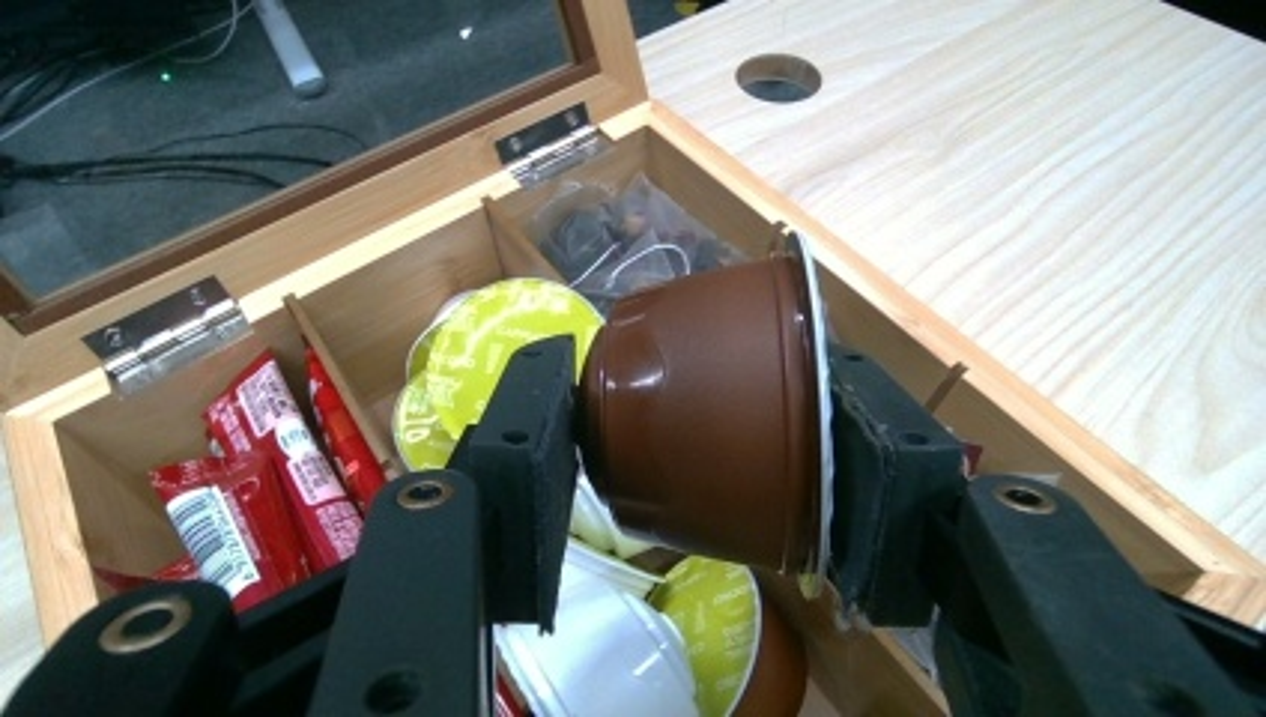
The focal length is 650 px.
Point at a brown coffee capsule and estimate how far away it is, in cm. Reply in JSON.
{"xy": [703, 407], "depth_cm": 8.4}
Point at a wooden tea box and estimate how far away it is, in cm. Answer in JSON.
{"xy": [91, 449], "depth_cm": 18.6}
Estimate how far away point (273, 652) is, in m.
0.06
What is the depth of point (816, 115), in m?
0.36
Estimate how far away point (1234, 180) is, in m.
0.32
